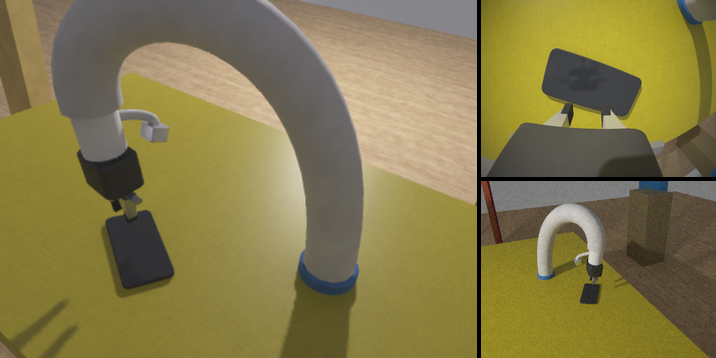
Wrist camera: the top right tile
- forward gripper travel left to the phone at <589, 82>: 2.4 in
